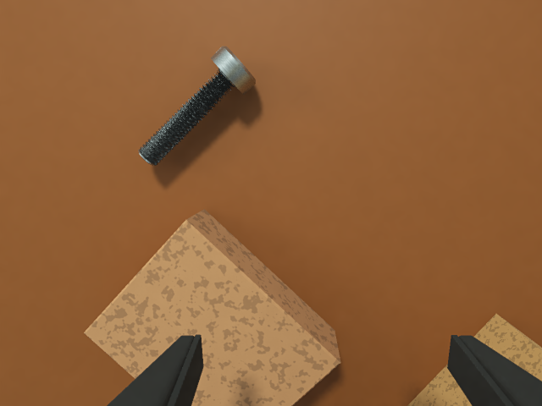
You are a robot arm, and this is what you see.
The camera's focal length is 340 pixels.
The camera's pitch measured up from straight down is 10 degrees.
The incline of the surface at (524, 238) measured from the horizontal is 0 degrees.
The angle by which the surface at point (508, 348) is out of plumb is 0 degrees.
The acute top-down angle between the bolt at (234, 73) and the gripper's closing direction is 41 degrees.
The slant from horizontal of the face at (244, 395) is 0 degrees.
